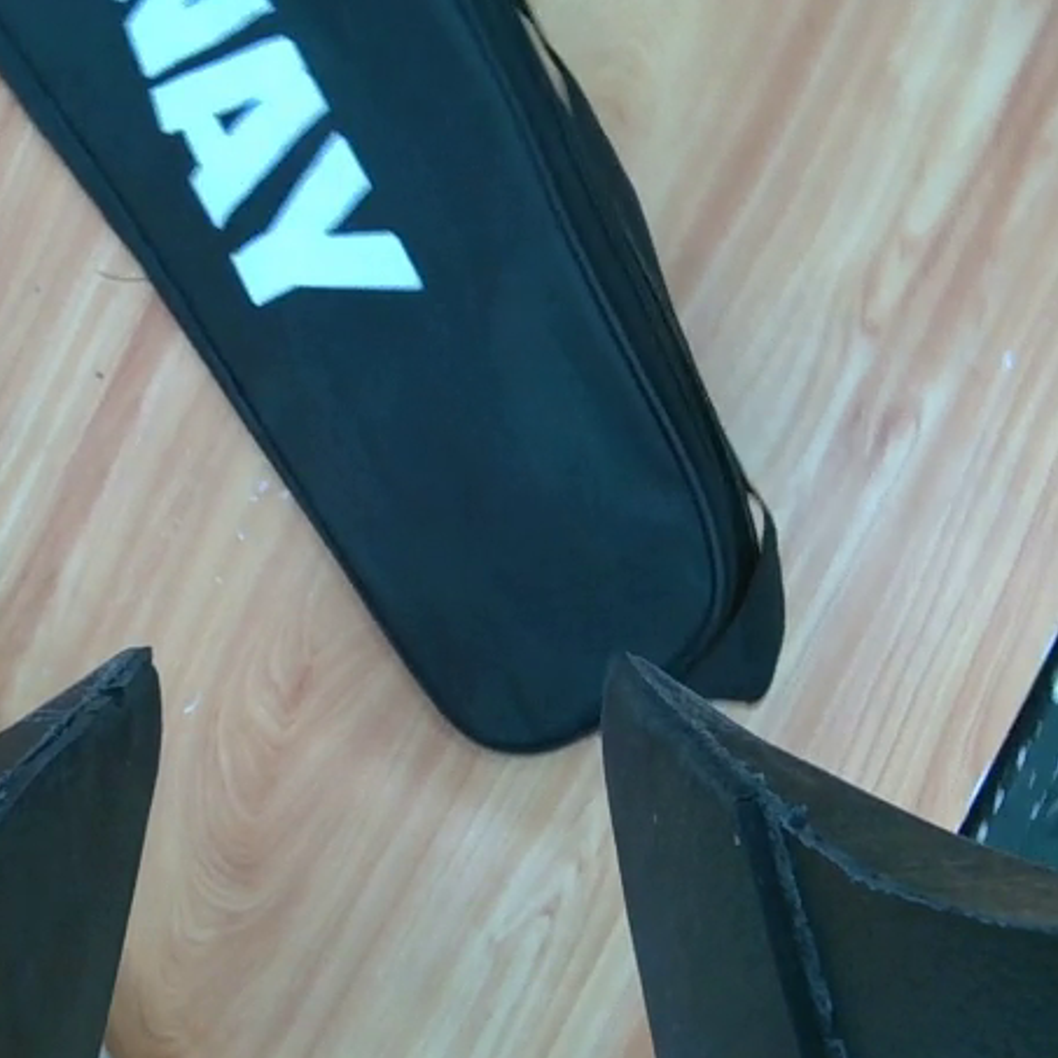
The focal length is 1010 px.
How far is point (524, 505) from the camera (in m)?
0.254
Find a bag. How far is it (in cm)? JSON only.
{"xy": [433, 337], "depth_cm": 26.4}
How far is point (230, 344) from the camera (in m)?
0.286
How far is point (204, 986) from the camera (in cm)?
29.2
